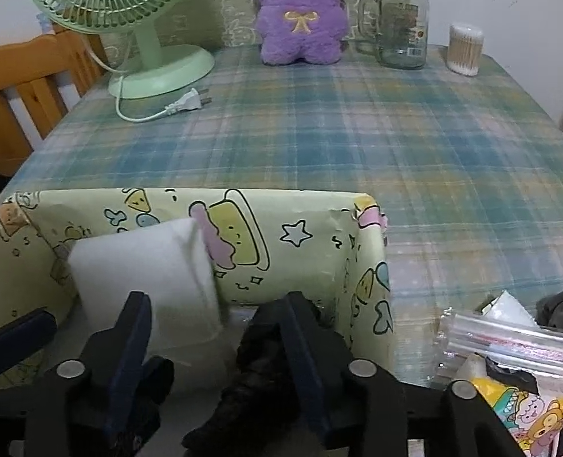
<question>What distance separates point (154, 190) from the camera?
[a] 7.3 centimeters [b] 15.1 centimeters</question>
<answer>b</answer>
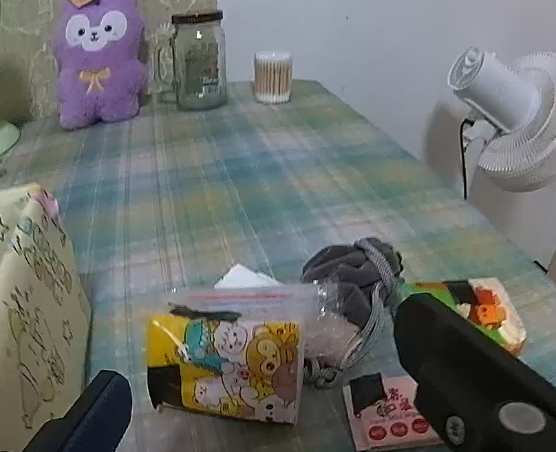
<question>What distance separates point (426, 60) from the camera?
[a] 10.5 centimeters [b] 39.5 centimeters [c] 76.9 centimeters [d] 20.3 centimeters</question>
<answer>c</answer>
